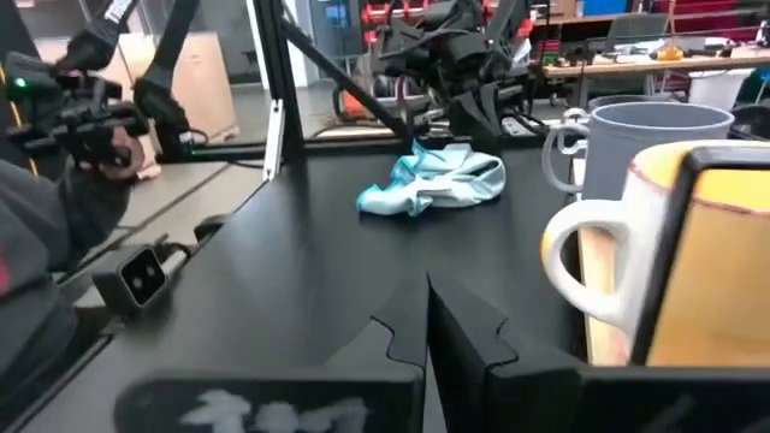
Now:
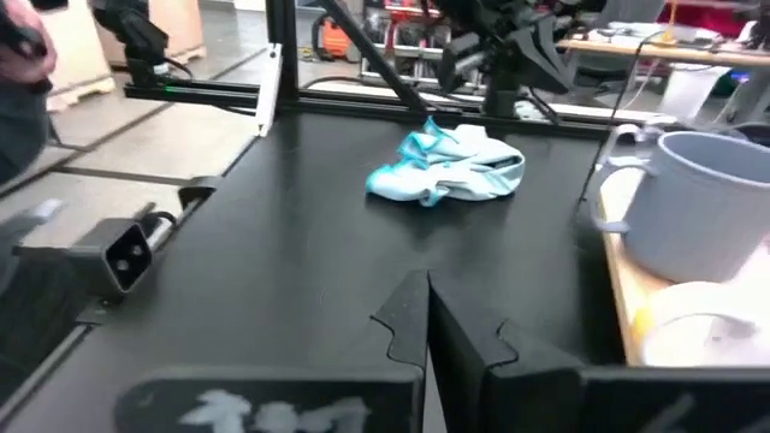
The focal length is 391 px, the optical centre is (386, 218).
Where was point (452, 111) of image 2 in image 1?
[444, 136]
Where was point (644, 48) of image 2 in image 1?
[651, 63]
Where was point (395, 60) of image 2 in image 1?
[407, 110]
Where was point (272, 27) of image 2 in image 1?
[274, 87]
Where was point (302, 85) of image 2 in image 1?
[309, 135]
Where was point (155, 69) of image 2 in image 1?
[180, 138]
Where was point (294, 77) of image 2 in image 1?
[298, 127]
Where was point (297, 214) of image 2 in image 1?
[295, 235]
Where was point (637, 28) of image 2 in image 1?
[643, 46]
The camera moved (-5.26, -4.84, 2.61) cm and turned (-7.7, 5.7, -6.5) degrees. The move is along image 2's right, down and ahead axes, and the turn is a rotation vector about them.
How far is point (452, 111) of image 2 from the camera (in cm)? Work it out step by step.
Match in image 1: (444, 136)
Lens distortion: small
With the camera's turn undone = (444, 136) rotated by (7.7, -5.7, 6.5) degrees = (418, 86)
Shift in x = 418 - 452 = -34 px
Pixels from centre = 418 - 386 = 32 px
Depth = (focal length * move right - pixels from centre * move ahead) / shift = (391 * (-5.26) - 32 * 2.61) / (-34) = (-2056.66 - 83.52) / (-34) = -2140.18 / (-34) = 62.9 cm
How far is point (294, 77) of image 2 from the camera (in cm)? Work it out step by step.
Match in image 1: (298, 127)
Lens distortion: small
With the camera's turn undone = (298, 127) rotated by (7.7, -5.7, 6.5) degrees = (266, 54)
Shift in x = 266 - 294 = -28 px
Pixels from centre = 266 - 386 = -120 px
Depth = (focal length * move right - pixels from centre * move ahead) / shift = (391 * (-5.26) - (-120) * 2.61) / (-28) = (-2056.66 - (-313.2)) / (-28) = -1743.46 / (-28) = 62.3 cm
